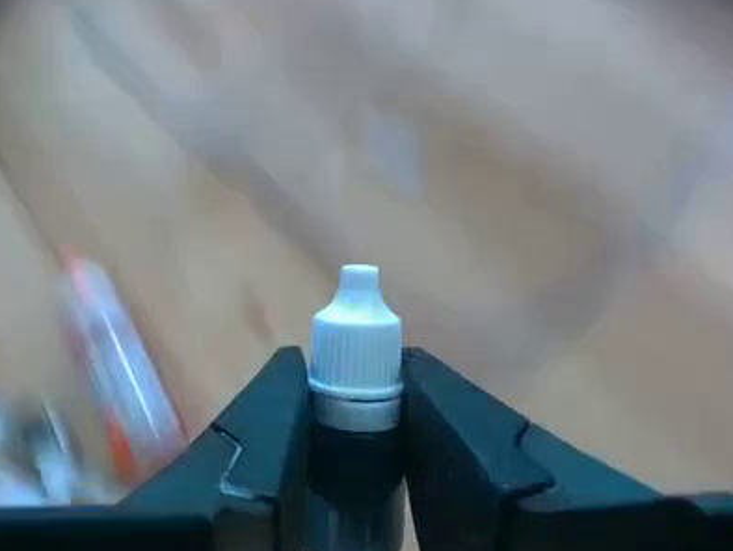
Exercise: find the lateral displacement from the fingertips to the dark food coloring bottle at (356, 434). Use millimeters.
=> Laterally, the dark food coloring bottle at (356, 434) lies away from the gripper tips by 3 mm to the left.
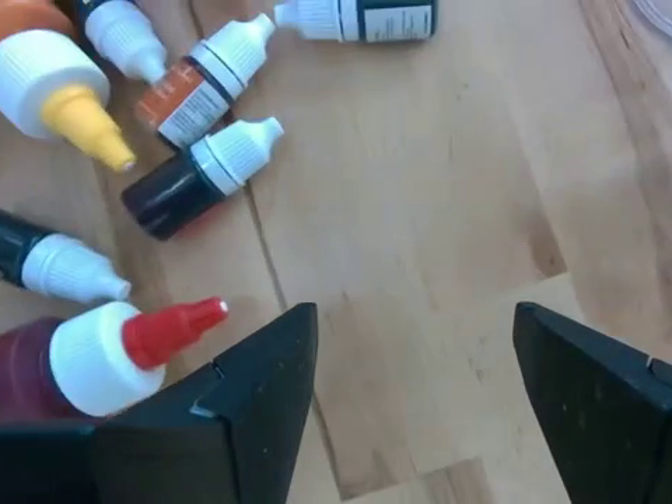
Exercise: find the lateral displacement from the fingertips to the red-tipped bottle at (76, 364). Use millimeters.
=> Laterally, the red-tipped bottle at (76, 364) lies away from the gripper tips by 86 mm to the left.
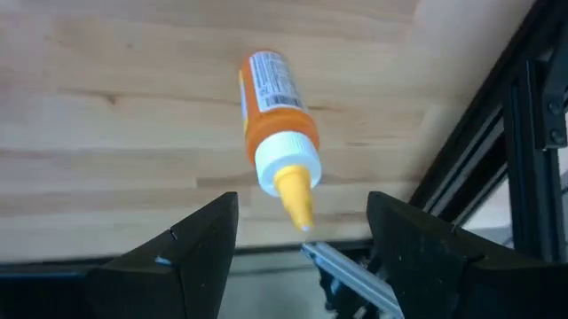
Exercise: find the lateral displacement from the fingertips to the black frame rails at (497, 143). Use millimeters.
=> Laterally, the black frame rails at (497, 143) lies away from the gripper tips by 180 mm to the right.
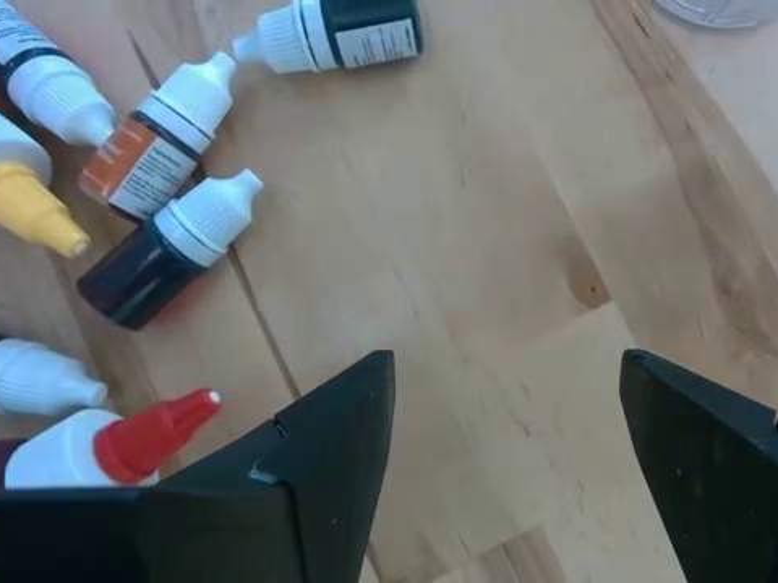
Exercise: find the lateral displacement from the fingertips to the red-tipped bottle at (91, 451). Use millimeters.
=> Laterally, the red-tipped bottle at (91, 451) lies away from the gripper tips by 93 mm to the left.
